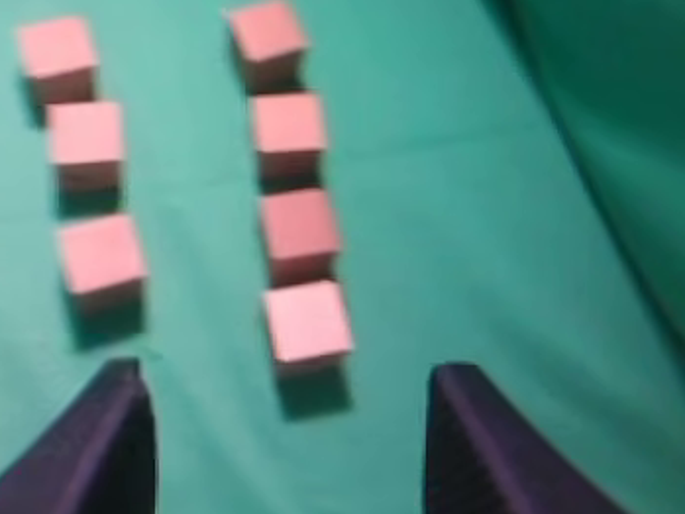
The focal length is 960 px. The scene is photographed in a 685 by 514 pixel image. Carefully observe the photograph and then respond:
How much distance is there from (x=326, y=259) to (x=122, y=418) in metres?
0.323

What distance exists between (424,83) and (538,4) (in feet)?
0.233

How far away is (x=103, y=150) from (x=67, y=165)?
1.7cm

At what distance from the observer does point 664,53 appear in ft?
1.363

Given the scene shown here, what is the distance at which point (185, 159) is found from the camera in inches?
17.62

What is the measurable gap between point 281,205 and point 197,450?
106mm

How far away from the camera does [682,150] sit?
424 millimetres

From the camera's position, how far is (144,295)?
1.380 feet

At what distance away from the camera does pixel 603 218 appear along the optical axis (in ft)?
1.538

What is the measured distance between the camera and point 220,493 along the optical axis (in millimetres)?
396

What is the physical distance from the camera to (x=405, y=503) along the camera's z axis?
1.336 feet

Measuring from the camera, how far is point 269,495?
1.311 ft

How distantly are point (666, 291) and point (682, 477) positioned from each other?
79mm

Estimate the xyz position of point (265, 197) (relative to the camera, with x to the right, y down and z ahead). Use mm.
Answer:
(-33, -26, 417)

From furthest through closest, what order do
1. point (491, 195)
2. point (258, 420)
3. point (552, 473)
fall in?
point (491, 195)
point (258, 420)
point (552, 473)

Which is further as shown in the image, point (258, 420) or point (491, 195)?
point (491, 195)

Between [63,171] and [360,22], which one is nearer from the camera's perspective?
[63,171]

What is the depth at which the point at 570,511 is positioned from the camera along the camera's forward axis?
0.287 ft

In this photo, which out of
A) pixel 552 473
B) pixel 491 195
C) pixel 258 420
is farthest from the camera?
pixel 491 195

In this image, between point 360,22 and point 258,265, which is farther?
point 360,22

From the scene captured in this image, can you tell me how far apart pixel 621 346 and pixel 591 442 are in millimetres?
46

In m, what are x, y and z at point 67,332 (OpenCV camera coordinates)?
(-0.116, 0.032, 0.409)

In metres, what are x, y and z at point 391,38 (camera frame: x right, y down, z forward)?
(0.026, -0.113, 0.492)
